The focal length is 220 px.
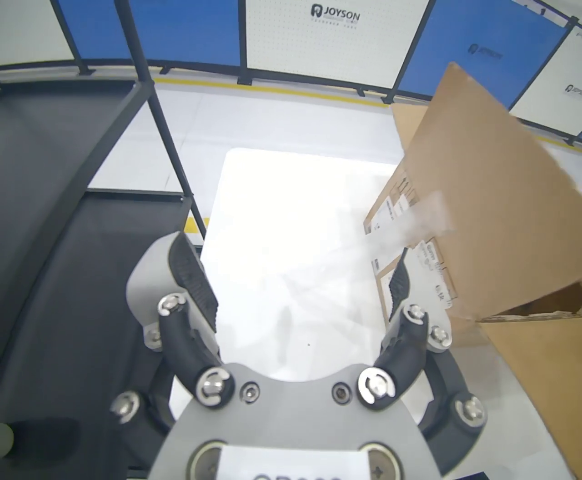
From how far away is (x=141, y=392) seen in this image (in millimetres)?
67

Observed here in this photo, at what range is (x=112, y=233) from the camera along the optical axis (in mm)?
609

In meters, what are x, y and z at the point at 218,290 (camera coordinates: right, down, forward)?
(-0.120, 0.077, 0.330)

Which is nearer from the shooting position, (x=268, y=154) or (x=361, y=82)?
(x=268, y=154)

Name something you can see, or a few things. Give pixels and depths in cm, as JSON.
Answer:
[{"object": "box", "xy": [478, 204], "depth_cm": 17.7}]

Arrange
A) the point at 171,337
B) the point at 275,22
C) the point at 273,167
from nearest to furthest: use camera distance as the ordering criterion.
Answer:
1. the point at 171,337
2. the point at 273,167
3. the point at 275,22

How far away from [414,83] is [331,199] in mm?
2454

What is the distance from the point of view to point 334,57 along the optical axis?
191.0cm

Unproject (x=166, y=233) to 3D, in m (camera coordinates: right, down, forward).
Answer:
(-0.387, -0.020, 0.632)

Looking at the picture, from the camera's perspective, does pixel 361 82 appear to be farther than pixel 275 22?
Yes

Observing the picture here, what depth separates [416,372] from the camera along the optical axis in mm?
67

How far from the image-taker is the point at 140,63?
1.296ft

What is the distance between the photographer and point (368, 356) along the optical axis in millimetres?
306

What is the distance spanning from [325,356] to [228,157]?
1.463 ft

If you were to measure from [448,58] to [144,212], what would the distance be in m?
2.754

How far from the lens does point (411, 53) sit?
73.12 inches

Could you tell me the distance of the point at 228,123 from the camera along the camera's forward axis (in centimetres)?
165.8

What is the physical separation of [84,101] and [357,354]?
0.647 m
